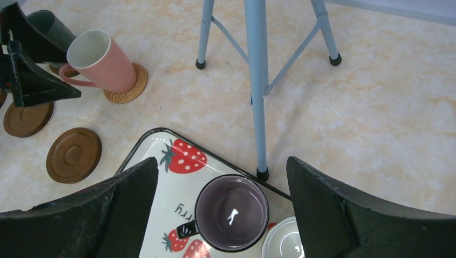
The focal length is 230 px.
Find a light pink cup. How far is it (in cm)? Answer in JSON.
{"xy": [91, 55], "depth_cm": 41.7}
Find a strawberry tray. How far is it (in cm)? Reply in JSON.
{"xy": [181, 185], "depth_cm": 38.5}
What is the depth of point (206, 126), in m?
0.420
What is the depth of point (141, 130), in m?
0.440
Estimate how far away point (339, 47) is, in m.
0.430
